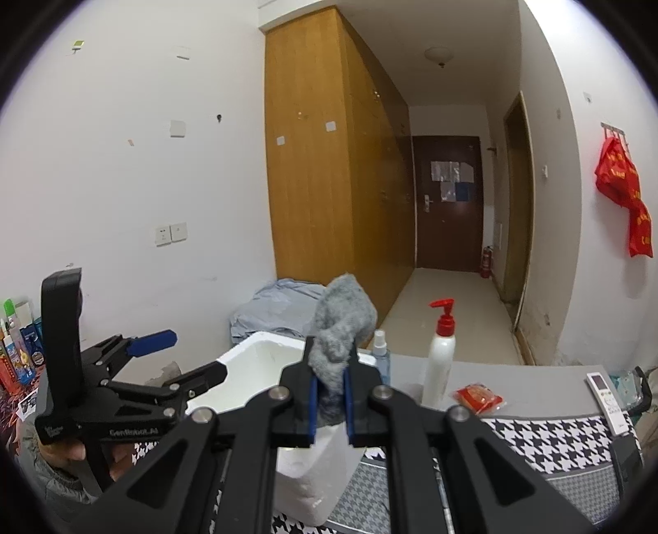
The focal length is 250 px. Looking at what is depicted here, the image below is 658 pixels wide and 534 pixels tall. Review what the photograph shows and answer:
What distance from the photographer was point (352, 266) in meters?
1.490

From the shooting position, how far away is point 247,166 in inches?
54.82

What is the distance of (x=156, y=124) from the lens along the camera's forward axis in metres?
0.799

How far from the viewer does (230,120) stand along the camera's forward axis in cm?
119.3

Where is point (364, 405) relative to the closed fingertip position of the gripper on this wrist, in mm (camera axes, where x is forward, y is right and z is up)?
(-54, 10, -5)

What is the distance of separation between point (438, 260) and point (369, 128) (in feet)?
8.538

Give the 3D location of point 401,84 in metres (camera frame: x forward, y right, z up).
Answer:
(2.320, 0.882, 2.416)

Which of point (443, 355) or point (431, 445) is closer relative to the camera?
point (431, 445)

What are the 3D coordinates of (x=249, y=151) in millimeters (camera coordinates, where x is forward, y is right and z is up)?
(1380, -501, 806)

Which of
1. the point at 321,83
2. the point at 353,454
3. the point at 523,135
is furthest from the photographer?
the point at 523,135

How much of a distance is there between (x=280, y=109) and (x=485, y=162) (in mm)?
3006

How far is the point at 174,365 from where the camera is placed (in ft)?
3.447

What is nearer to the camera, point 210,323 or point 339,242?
point 210,323

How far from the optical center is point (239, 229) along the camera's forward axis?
1408 mm

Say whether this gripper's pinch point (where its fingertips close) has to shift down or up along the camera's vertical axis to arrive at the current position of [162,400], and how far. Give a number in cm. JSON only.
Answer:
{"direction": "down", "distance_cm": 3.9}

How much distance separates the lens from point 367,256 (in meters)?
1.690

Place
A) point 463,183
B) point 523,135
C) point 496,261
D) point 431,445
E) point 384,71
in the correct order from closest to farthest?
point 431,445, point 523,135, point 384,71, point 496,261, point 463,183

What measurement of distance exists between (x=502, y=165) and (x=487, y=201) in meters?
0.855

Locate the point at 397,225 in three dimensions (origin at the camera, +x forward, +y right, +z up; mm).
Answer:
(2512, 707, 559)

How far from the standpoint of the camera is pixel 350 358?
9.5cm

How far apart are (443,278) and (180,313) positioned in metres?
3.143

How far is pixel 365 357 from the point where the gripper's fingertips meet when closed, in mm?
166

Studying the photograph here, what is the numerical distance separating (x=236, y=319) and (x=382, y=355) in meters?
1.124

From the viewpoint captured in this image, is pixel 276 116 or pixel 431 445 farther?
pixel 276 116

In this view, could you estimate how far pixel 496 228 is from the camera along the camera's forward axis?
2816mm

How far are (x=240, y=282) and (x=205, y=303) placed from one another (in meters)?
0.286

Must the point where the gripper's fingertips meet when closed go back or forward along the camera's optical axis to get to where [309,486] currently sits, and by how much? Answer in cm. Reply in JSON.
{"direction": "forward", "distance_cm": 2.0}
